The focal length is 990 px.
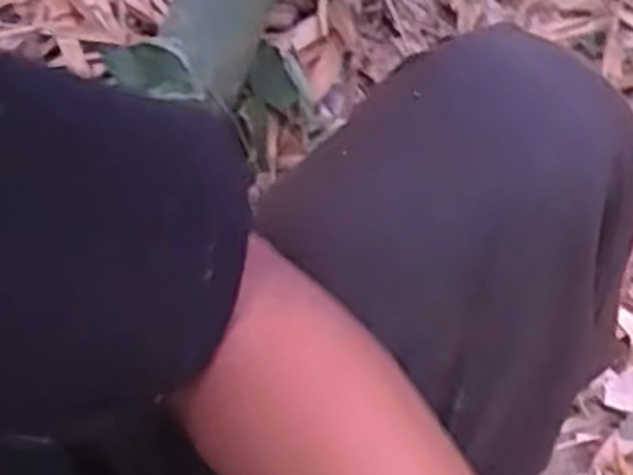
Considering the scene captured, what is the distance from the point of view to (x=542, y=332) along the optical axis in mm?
401

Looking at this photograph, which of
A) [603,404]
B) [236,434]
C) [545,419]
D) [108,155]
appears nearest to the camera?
[108,155]

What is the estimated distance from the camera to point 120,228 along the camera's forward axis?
29.3cm

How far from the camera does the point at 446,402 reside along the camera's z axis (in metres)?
0.412

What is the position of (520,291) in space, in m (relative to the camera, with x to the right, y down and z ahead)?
(0.081, 0.021, 0.390)

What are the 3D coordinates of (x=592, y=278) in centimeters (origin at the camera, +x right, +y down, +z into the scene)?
(11.4, 1.7, 40.4)

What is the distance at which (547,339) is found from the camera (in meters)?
0.404

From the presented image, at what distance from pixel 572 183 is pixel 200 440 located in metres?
0.168

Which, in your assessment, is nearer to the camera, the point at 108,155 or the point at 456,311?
the point at 108,155

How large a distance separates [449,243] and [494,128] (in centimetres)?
4.7

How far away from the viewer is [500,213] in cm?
38.0

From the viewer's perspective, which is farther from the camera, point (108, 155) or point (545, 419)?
point (545, 419)

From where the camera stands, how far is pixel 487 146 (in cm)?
37.7

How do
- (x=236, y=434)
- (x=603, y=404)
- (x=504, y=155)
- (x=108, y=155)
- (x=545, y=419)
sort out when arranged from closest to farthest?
(x=108, y=155) < (x=236, y=434) < (x=504, y=155) < (x=545, y=419) < (x=603, y=404)

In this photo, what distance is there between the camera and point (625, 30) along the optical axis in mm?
950

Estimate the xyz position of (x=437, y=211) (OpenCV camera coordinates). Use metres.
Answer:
(0.047, -0.010, 0.386)

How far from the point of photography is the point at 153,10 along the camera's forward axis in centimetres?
86.0

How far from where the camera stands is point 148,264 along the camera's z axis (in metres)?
0.301

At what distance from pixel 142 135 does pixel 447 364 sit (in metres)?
0.168

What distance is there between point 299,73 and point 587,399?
1.192 feet

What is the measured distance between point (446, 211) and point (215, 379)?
0.115m

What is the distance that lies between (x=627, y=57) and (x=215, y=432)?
73.4cm

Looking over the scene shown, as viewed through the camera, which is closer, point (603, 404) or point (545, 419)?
point (545, 419)
